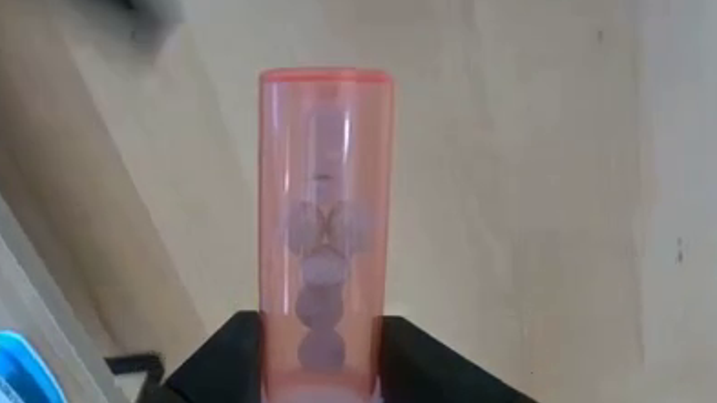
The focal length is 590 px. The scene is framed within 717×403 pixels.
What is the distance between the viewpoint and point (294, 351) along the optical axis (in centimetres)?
10.0

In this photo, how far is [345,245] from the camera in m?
0.102

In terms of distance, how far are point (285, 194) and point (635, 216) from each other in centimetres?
17.6

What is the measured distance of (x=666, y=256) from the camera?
0.243 meters

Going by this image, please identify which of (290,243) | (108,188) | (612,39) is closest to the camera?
(290,243)

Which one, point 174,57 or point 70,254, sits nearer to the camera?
point 174,57

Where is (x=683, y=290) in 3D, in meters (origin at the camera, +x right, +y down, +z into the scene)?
(0.127, 0.036, 0.251)

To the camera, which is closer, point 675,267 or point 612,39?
point 612,39

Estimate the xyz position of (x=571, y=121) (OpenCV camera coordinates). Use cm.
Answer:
(7.3, -2.7, 21.9)

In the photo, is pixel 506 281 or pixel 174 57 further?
pixel 506 281

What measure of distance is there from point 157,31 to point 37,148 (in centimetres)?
7.6

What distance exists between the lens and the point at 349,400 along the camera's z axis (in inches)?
3.95

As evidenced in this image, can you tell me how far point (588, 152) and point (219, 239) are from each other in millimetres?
147

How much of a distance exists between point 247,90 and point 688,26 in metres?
0.145

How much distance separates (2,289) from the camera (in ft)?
0.679

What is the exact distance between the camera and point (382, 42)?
0.685ft

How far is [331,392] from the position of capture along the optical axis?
3.93 inches

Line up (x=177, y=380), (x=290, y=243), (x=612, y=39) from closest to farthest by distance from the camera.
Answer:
(x=177, y=380), (x=290, y=243), (x=612, y=39)

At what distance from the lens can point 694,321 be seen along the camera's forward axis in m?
0.258

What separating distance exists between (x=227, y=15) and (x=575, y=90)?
0.400ft

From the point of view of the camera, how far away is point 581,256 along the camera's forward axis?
245 millimetres

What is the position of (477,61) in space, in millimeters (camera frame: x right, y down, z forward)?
(39, -47, 211)

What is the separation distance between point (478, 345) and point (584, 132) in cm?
10.3
